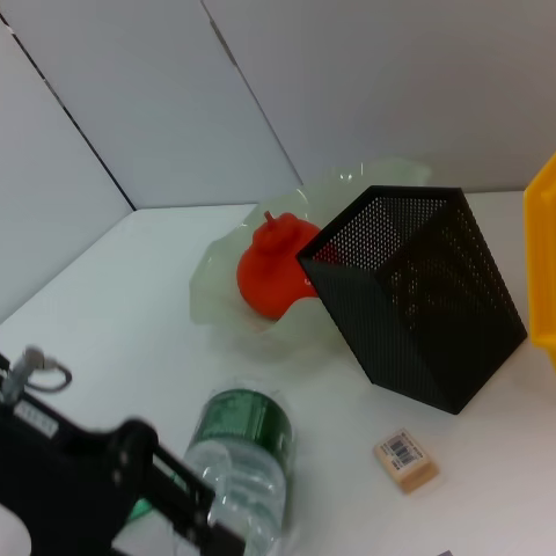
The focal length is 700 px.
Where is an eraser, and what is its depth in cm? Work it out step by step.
Location: (405, 459)
Opposite edges: (389, 438), (423, 484)
Apparent size = √((423 − 389)² + (484 − 438)²) = 57 px
Physical size ≈ 3.1 cm
Depth = focal length × physical size / apparent size = 700 × 3.1 / 57 = 38.1 cm
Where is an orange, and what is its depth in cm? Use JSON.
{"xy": [277, 268], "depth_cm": 56.8}
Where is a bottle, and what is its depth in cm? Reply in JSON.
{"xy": [246, 468], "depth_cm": 38.4}
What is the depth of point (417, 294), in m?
0.378
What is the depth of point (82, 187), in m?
1.046
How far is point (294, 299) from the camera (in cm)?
56.3
